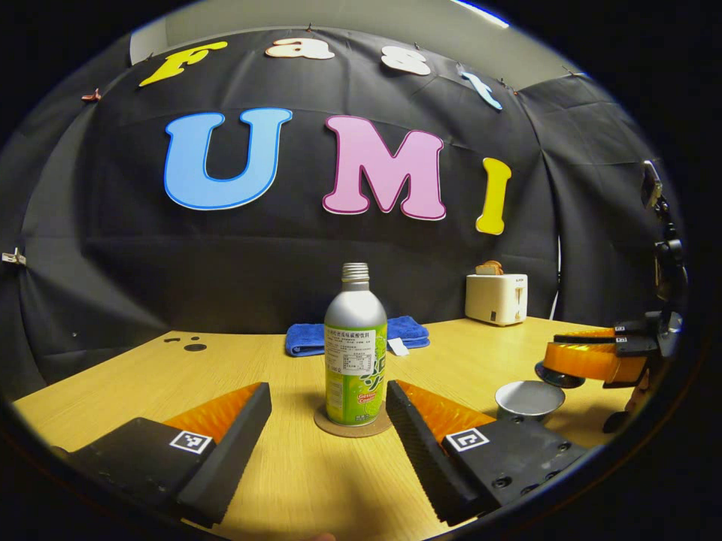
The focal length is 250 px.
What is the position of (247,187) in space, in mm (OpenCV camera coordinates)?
(-246, -213, 460)

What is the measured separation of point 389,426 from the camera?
0.22 meters

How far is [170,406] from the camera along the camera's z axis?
19.1 cm

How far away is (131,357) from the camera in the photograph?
11.49 inches

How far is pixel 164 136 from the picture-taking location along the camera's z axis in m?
0.35

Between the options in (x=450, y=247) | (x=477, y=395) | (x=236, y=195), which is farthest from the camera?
(x=450, y=247)

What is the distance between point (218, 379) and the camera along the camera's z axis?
301 mm

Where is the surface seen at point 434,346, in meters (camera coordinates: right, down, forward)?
(0.177, 0.198, 0.524)

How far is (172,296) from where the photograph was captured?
44.7cm

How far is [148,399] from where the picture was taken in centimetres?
18.7

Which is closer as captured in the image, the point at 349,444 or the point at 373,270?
the point at 349,444

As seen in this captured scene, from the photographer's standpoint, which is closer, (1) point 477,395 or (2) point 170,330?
(1) point 477,395

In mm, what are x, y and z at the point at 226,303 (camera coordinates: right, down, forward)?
(-316, 91, 501)

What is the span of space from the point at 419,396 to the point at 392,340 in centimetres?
42.5

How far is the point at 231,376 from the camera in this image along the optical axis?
0.32 metres

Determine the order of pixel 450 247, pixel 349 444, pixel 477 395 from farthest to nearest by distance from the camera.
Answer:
1. pixel 450 247
2. pixel 477 395
3. pixel 349 444

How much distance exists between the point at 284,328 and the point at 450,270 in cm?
51.0

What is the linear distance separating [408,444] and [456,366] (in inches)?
14.67

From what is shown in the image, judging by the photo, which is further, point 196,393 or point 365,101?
point 365,101

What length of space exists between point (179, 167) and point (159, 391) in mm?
531

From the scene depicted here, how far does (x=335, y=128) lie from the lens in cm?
50.8

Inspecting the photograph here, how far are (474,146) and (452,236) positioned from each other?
38.8 cm

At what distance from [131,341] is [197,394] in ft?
1.25
